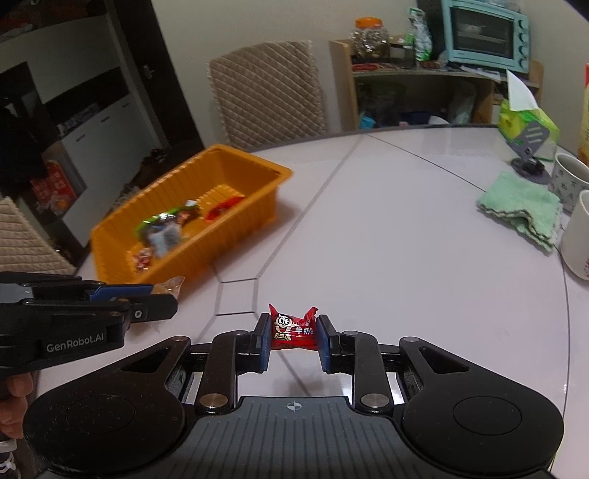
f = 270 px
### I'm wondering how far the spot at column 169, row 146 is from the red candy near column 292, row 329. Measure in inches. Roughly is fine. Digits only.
134

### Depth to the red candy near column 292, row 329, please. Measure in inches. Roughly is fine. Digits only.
5

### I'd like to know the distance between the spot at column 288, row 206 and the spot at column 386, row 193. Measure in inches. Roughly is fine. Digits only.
6

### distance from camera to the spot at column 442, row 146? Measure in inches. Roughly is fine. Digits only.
17

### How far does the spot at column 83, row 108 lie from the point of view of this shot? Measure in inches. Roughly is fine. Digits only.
66

